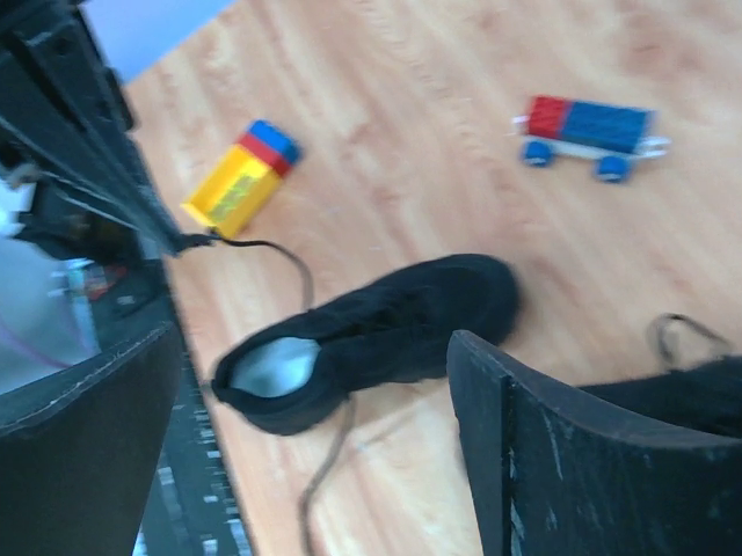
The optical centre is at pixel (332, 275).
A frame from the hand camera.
If the gripper's fingertips are the origin and the axes are the camera's (x right, y down, z forward), what are the black shoe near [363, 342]'s coordinates in cm?
(3.0, 3.4, 23.9)
Give the insole's location relative to the fingertip point as (x, y, z) in cm; axes follow the camera with x right, y down, z forward.
(-4.7, 6.9, 30.4)
